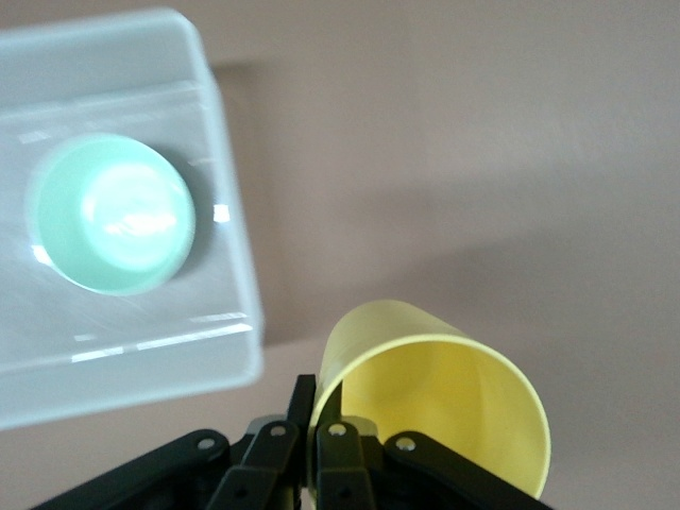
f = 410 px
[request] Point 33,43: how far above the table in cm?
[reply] 9.1 centimetres
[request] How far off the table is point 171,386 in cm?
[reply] 8.8 centimetres
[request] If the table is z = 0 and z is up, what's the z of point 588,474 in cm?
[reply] 0.0 centimetres
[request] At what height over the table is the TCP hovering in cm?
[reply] 21.0 centimetres
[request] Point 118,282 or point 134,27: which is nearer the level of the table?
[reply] point 118,282
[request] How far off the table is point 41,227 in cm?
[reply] 3.1 centimetres
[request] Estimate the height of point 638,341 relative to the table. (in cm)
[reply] 0.0 centimetres
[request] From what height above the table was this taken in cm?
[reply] 36.7 centimetres
